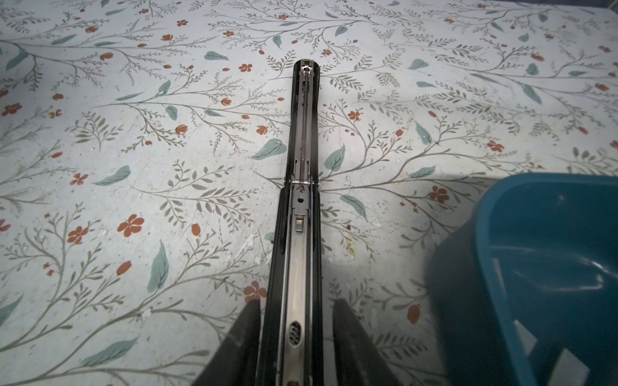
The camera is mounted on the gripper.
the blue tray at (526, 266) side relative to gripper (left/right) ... right
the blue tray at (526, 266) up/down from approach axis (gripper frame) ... down: 1 in
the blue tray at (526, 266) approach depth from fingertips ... 2 in
